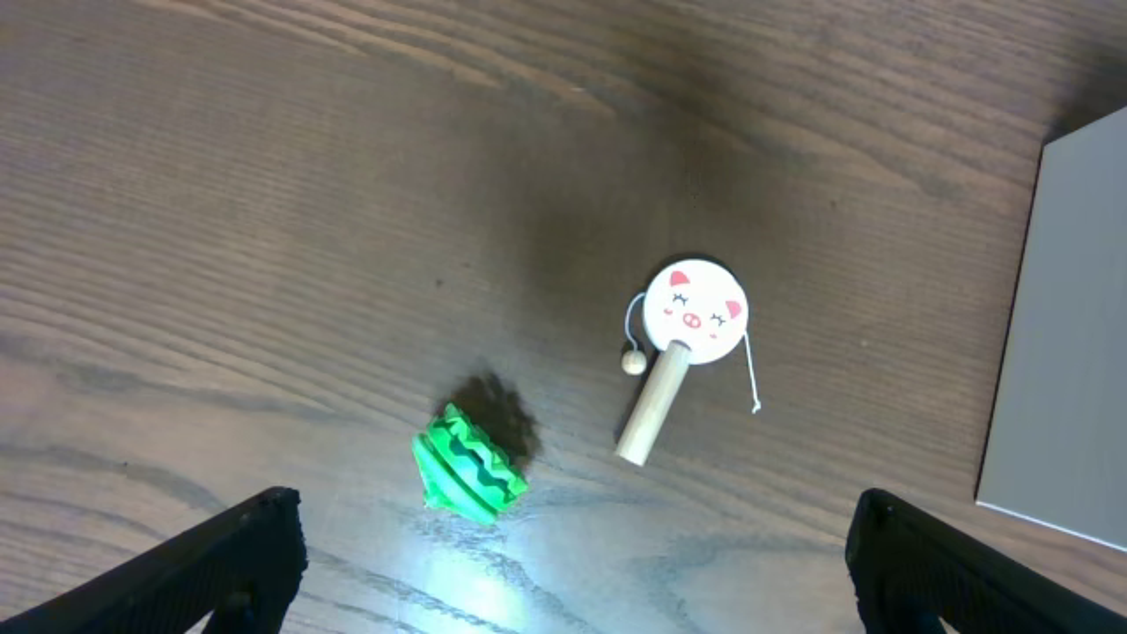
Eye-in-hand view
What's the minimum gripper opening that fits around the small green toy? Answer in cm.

roughly 4.6 centimetres

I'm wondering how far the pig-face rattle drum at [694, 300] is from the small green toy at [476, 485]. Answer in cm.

roughly 13.2 centimetres

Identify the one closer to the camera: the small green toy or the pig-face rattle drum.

the small green toy

